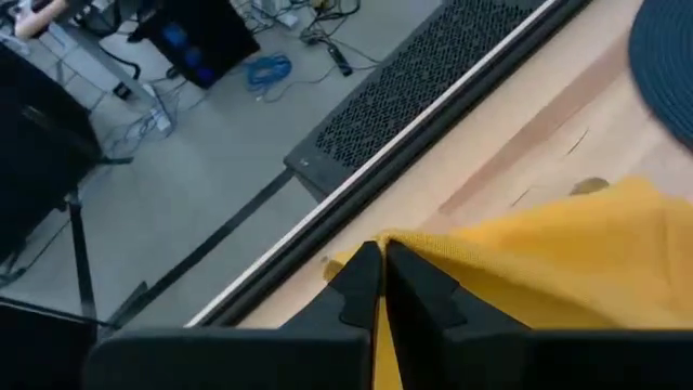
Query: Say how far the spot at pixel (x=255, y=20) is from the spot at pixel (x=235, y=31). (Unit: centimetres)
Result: 26.9 centimetres
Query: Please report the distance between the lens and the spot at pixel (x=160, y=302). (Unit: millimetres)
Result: 1478 millimetres
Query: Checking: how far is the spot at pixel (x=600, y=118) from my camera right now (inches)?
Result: 11.9 inches
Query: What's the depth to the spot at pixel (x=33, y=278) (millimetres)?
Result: 1920 millimetres
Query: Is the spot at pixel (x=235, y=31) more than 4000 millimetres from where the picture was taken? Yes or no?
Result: No
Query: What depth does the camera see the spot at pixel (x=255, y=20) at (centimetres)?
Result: 234.6 centimetres
